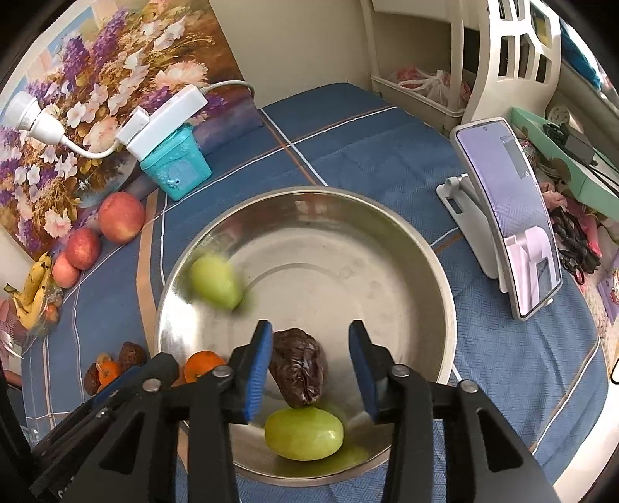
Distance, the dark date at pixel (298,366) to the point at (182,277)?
13.1 cm
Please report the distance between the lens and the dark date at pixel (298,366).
13.0 cm
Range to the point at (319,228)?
20.3 cm
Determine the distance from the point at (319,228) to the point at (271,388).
13.6 cm
